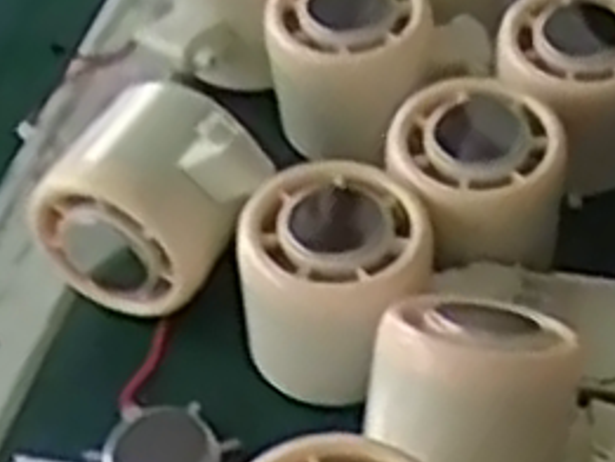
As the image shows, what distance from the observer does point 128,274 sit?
18.34 inches

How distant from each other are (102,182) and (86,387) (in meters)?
0.065

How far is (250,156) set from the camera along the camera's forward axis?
45.0cm

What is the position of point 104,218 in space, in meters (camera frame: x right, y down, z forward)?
(-0.060, -0.004, 0.450)

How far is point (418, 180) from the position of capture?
441 millimetres

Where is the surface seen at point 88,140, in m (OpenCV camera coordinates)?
(-0.067, -0.028, 0.471)

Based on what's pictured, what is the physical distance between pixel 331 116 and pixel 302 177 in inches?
2.64

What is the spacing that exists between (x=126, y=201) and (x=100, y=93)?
122 mm

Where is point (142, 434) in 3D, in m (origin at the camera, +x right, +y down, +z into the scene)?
(-0.048, 0.060, 0.436)

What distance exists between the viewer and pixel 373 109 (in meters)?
0.499

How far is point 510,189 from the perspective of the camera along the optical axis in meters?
0.440

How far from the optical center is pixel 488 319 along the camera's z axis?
0.398 m

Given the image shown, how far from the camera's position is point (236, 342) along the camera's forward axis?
0.464 meters

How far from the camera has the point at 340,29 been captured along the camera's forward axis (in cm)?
49.3

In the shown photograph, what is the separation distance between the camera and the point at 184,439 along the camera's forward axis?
43.2cm

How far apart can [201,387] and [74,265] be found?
0.056m
